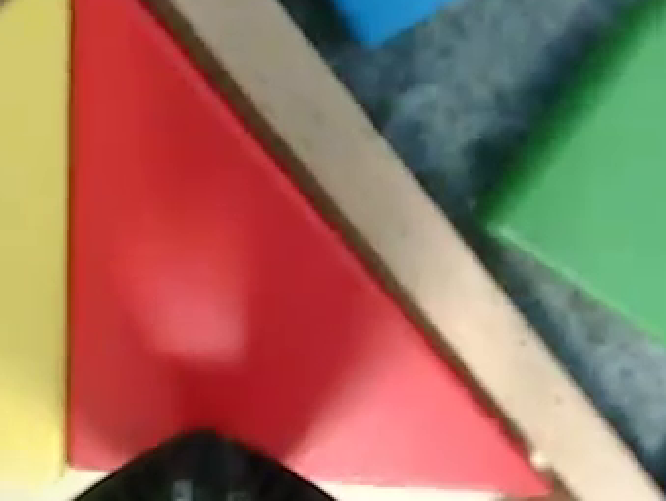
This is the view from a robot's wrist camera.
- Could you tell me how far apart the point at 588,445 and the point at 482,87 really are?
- roughly 0.052 m
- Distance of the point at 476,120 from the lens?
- Looks like 0.119 m.
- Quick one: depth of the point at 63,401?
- It's roughly 0.116 m from the lens.
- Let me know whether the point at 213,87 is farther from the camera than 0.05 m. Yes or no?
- Yes
